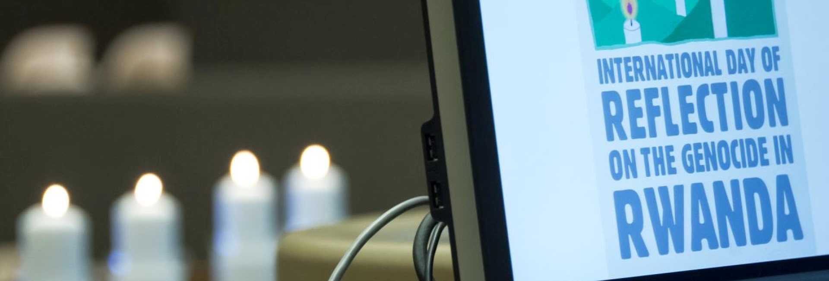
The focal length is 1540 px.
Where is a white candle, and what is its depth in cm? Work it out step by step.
Pixel: (315, 190)
Edge pixels: (311, 227), (321, 146)
Apparent size = sqrt((321 - 311)^2 + (227 - 146)^2) = 82 px
Physical size ≈ 9.5 cm
Depth = focal length * physical size / apparent size = 1540 * 9.5 / 82 = 178.4 cm
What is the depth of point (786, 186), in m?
1.06
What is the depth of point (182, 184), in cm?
221.1
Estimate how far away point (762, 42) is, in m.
1.07
